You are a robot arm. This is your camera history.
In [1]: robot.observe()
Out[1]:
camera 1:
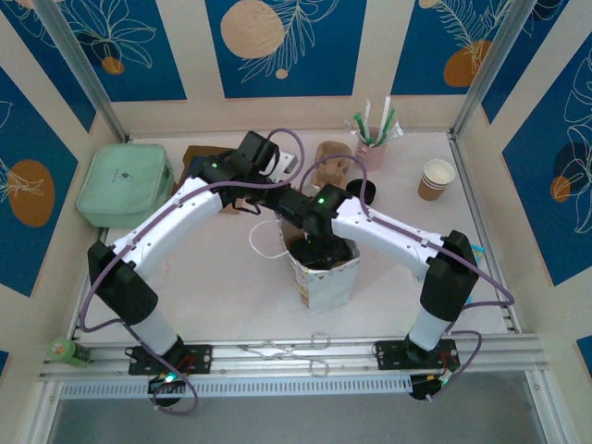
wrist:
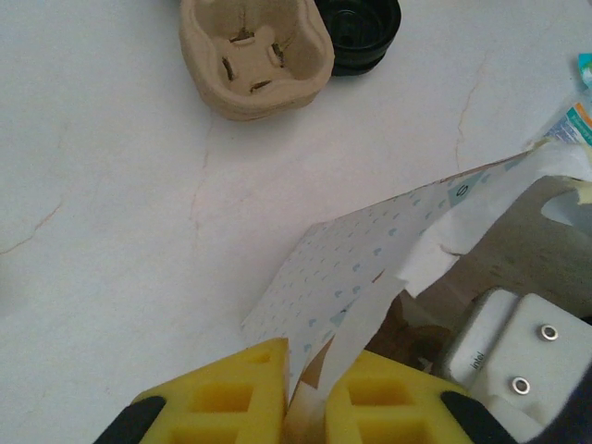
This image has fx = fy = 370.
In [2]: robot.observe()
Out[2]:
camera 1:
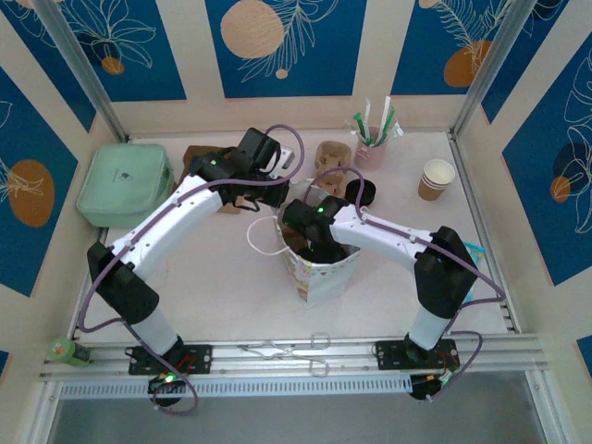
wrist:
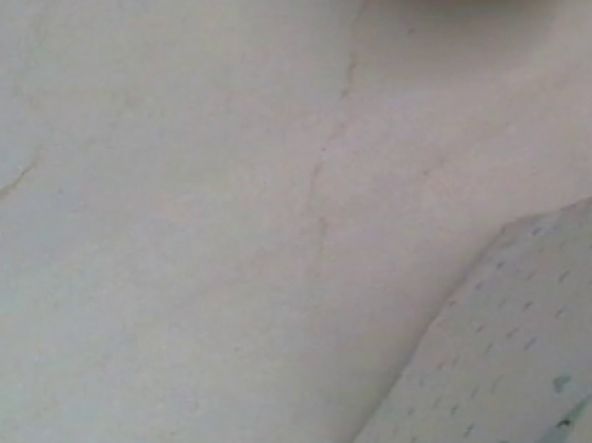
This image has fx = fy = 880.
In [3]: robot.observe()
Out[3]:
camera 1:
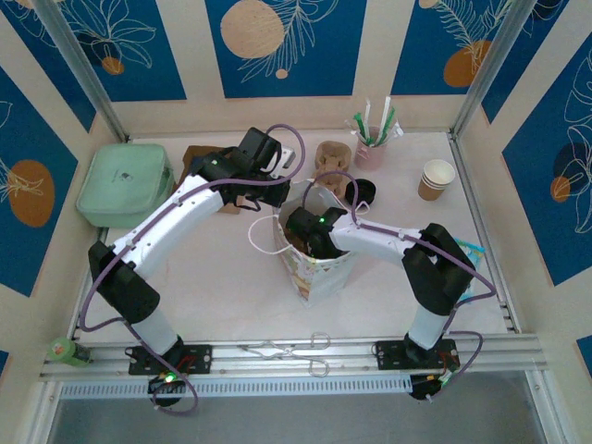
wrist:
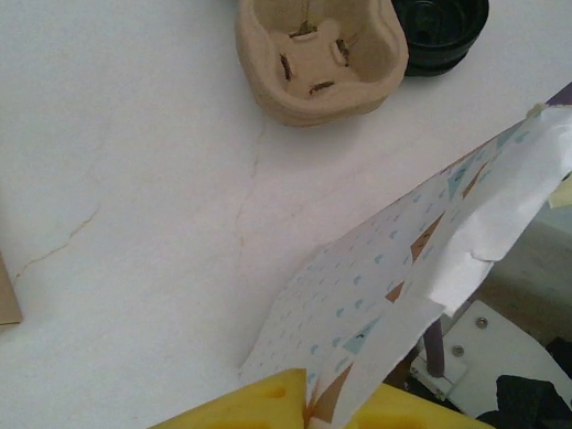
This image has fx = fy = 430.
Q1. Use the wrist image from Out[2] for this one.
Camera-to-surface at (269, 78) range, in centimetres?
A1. It's 34.1 centimeters away.

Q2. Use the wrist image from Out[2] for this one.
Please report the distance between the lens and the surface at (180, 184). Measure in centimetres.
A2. Roughly 33.7 centimeters.

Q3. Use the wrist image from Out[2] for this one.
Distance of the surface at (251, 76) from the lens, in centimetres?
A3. About 34.2 centimeters.

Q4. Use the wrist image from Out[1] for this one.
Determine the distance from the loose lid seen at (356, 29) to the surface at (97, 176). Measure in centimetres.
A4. About 26.7 centimeters, straight-line.

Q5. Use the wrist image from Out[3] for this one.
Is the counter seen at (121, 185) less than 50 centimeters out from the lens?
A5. yep

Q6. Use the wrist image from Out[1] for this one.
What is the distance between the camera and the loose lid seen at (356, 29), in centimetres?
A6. Close to 34.0 centimeters.

